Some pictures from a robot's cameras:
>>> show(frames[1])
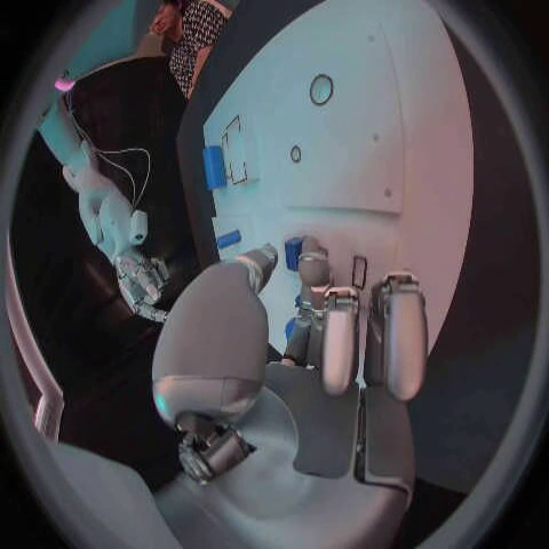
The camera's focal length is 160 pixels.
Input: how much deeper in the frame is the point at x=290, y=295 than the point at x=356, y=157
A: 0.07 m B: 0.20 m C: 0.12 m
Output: C
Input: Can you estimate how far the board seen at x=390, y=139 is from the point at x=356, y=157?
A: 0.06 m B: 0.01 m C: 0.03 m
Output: C
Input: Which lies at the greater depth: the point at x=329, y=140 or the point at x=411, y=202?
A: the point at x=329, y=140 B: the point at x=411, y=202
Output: A
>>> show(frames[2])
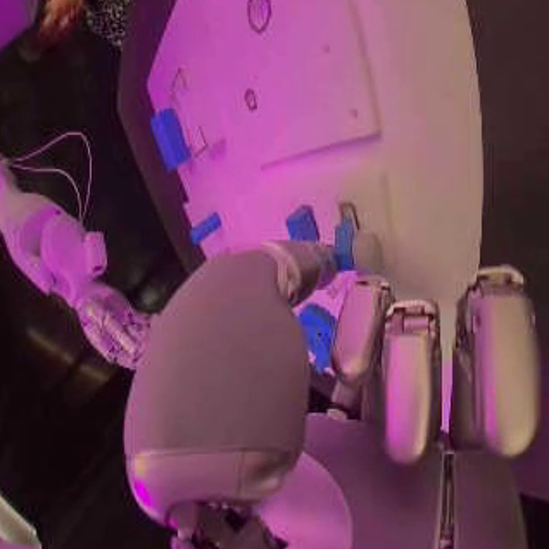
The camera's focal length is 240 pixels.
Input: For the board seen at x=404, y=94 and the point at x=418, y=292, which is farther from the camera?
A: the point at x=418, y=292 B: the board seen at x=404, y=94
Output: A
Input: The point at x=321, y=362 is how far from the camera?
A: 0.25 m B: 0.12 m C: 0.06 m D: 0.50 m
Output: A
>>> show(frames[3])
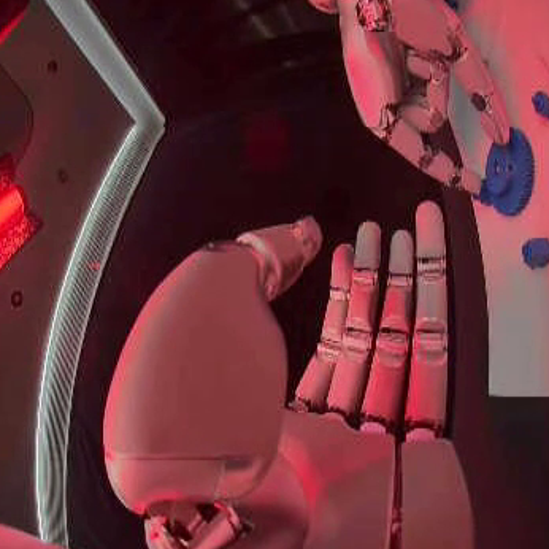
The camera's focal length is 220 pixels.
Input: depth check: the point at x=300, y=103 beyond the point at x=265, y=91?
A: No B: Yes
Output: A
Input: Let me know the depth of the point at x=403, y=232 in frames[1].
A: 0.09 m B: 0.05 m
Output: A
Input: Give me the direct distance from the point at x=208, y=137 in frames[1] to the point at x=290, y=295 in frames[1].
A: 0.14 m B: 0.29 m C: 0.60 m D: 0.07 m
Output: B
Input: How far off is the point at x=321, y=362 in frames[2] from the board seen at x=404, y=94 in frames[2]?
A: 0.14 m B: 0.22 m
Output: B
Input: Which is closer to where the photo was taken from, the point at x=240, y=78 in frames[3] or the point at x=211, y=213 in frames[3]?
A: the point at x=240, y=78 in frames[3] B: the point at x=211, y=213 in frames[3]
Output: B
